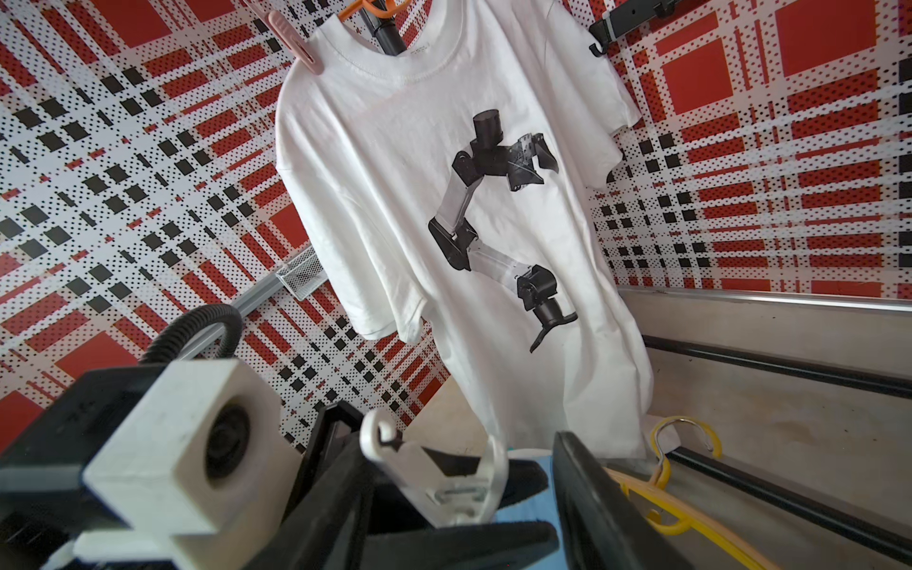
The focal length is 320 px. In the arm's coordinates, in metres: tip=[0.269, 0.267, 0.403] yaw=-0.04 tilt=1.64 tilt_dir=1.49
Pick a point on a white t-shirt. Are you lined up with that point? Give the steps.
White t-shirt: at (443, 197)
Where the gripper would land if lowered straight down: (515, 534)
Gap right in the picture ≈ -0.010 m
Gap up in the picture ≈ 0.342 m
Picture right, in the arm's axes = (cos(yaw), sin(yaw)) = (cos(-0.04), sin(-0.04)) = (0.999, -0.040)
Picture up, in the arm's axes = (-sin(yaw), cos(yaw)) = (0.040, 0.999)
Move = gap right × picture right + gap up × picture up = -0.010 × (0.999, -0.040) + 0.342 × (0.040, 0.999) = (0.004, 0.342) m
Goal = tip + move = (0.269, 0.267) + (0.004, 0.342) = (0.273, 0.609) m
Distance to move = √(0.004² + 0.342²) = 0.342 m
Lined up (within 0.02 m)? 0.342 ≥ 0.02, so no
